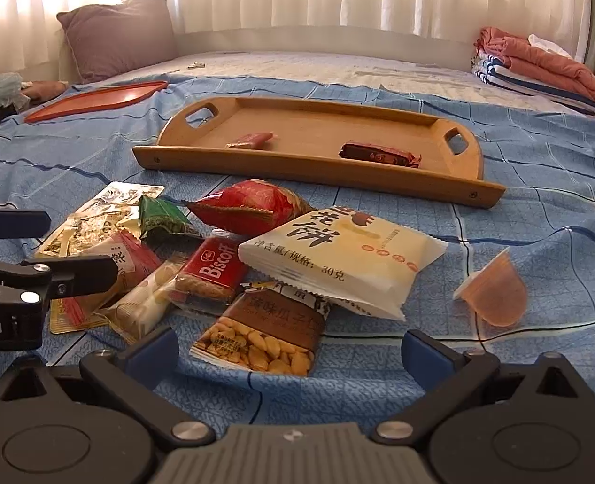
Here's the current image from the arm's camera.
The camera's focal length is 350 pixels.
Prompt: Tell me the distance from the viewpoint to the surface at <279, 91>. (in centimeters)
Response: Approximately 64.6 centimeters

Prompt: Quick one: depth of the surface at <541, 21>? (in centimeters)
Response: Approximately 113.3 centimeters

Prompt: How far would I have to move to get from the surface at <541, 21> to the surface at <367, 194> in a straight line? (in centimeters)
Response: Approximately 172.9 centimeters

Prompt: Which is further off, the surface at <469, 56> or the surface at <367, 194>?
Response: The surface at <469, 56>

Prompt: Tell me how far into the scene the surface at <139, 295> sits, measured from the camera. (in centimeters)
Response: Approximately 17.8 centimeters

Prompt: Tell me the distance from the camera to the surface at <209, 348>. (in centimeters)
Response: Approximately 15.5 centimeters

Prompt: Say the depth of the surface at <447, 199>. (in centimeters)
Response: Approximately 30.5 centimeters

